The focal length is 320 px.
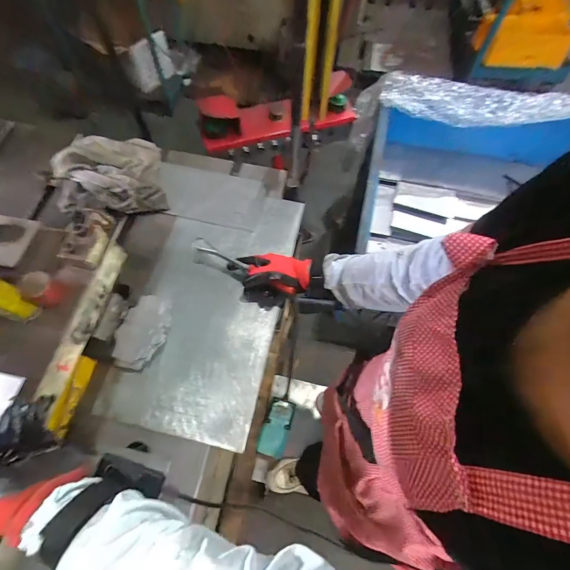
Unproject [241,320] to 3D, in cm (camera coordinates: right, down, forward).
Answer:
(-8.1, 6.6, 60.3)

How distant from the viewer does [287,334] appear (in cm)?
140.9

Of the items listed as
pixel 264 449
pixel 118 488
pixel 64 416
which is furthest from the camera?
pixel 264 449

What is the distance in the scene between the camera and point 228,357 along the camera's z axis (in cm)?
58.0

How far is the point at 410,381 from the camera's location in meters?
0.260

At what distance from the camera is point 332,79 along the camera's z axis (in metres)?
1.150

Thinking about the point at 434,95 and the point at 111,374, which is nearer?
the point at 111,374

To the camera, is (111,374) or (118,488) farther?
(111,374)

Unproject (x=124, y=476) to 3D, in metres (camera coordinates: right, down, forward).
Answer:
(-0.159, 0.190, 0.320)

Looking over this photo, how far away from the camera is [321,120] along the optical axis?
1194 mm

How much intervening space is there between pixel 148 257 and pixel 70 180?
9.67 inches

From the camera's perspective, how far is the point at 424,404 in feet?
0.787

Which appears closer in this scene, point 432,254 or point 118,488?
point 118,488

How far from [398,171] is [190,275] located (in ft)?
4.305

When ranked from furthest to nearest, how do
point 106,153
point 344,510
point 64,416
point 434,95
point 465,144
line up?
1. point 465,144
2. point 434,95
3. point 106,153
4. point 344,510
5. point 64,416

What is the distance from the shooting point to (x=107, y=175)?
673 mm

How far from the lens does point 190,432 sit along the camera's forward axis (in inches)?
20.37

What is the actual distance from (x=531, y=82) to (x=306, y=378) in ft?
7.963

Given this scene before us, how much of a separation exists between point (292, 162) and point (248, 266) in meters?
0.847

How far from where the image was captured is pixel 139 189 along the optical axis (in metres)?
0.686

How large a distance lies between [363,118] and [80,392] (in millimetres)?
1421

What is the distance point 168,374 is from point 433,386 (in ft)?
1.484

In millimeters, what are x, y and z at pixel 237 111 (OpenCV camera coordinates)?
(-163, -595, 1100)
